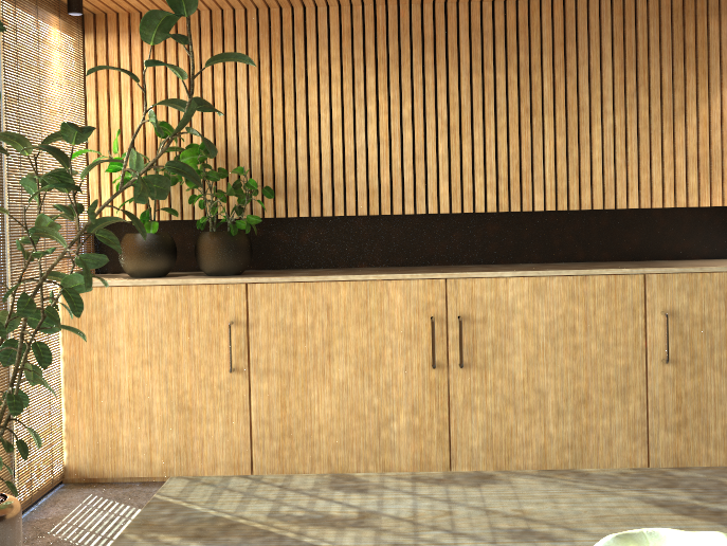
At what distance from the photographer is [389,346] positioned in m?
5.83

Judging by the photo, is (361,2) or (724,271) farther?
(361,2)

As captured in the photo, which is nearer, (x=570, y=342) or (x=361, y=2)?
(x=570, y=342)

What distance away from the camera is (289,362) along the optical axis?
19.2 feet

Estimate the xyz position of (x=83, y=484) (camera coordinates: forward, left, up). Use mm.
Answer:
(5967, 1756, -1320)

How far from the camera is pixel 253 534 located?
2.13 metres

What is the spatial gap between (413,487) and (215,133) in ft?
15.0

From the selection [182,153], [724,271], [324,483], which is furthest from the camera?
[182,153]

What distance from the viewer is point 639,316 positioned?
576 centimetres

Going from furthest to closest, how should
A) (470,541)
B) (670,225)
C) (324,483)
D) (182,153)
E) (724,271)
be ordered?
(670,225) → (182,153) → (724,271) → (324,483) → (470,541)

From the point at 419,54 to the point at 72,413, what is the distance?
10.6 feet

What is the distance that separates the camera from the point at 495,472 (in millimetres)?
2571

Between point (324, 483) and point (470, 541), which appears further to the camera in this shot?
point (324, 483)

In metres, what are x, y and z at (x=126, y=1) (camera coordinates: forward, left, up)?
(6.07, 1.54, 1.77)

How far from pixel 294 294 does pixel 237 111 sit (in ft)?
5.06

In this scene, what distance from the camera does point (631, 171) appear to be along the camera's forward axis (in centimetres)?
630

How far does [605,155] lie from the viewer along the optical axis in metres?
6.30

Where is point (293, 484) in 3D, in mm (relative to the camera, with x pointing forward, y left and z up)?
(2518, 185, -559)

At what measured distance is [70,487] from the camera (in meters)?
5.90

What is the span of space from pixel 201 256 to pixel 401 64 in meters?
1.87

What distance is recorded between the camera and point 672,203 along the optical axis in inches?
248

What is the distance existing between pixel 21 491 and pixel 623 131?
4367 millimetres

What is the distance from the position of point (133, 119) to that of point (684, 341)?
12.8ft
